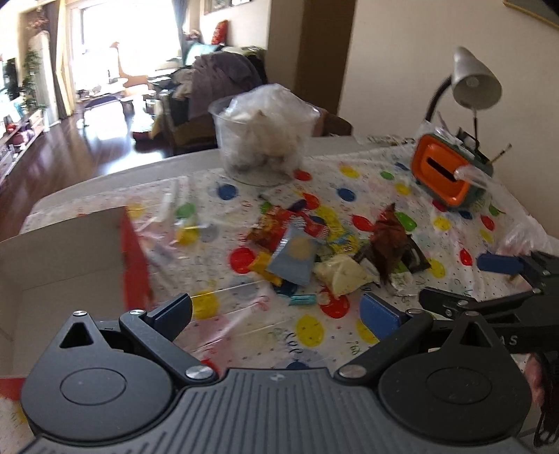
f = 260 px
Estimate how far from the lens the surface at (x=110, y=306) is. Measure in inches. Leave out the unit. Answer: 12.1
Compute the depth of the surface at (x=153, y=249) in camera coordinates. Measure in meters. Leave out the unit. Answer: 0.395
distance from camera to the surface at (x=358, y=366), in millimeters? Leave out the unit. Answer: 61
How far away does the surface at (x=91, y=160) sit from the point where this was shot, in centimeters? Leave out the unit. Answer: 210.4
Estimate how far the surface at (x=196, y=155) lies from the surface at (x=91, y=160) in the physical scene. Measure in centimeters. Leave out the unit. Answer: 229.7
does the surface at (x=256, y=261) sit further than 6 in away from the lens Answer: Yes.
